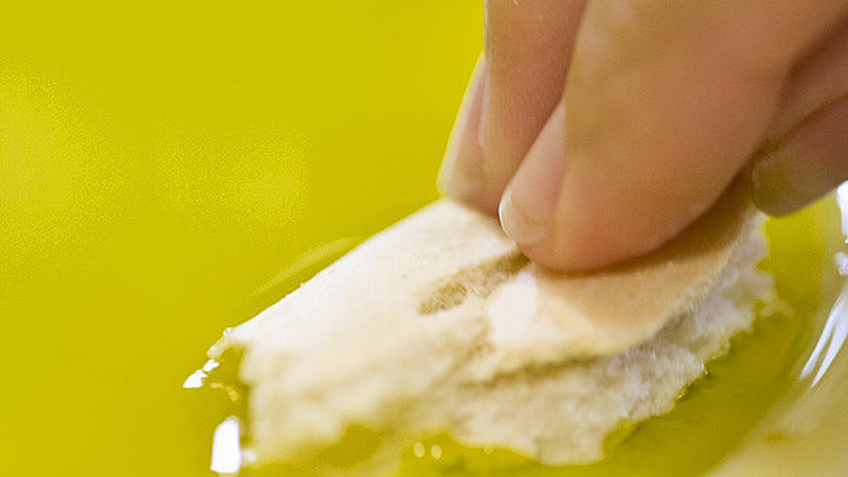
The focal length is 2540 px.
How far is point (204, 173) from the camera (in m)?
0.232
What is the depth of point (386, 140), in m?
0.240
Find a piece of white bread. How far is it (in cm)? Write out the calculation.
Pixel: (488, 342)
Edges: (243, 384), (771, 294)
Apparent size = sqrt((771 - 243)^2 + (384 - 294)^2) = 536 px
Actual size: about 4.3 cm
Distance = focal length * actual size / apparent size = 2540 * 4.3 / 536 = 20.4 cm
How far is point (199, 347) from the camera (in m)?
0.210
